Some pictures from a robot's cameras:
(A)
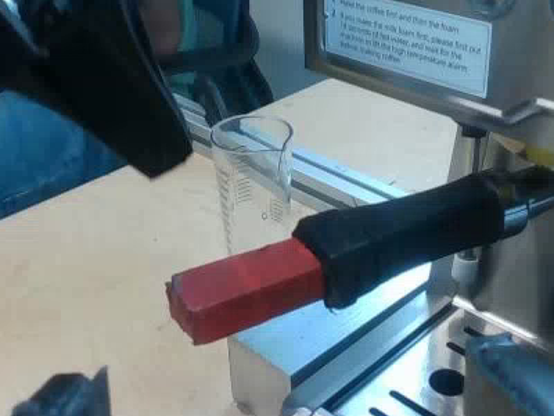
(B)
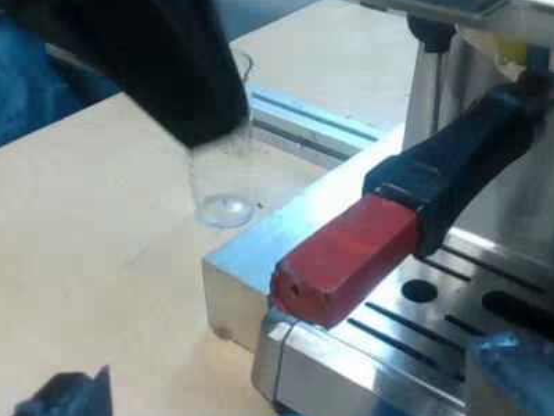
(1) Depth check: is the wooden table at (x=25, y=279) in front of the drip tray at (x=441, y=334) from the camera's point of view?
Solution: No
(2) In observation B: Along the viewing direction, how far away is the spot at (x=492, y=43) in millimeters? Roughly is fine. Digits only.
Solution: 308
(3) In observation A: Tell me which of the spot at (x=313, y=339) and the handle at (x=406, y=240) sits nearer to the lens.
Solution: handle at (x=406, y=240)
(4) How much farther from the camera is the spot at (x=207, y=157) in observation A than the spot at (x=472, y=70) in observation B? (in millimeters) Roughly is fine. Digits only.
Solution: 327
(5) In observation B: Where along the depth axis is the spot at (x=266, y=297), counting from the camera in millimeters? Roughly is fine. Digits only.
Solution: 450
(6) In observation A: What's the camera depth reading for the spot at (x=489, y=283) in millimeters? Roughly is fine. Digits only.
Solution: 456
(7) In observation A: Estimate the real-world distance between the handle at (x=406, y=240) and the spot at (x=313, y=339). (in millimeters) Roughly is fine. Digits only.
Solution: 178
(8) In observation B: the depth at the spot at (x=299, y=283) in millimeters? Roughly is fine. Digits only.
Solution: 233
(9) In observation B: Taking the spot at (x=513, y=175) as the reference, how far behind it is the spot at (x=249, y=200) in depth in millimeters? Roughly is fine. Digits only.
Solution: 150
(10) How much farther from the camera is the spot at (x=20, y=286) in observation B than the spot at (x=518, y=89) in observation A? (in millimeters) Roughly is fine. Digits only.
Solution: 280
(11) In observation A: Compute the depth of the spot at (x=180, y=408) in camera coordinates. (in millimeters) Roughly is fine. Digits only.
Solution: 492
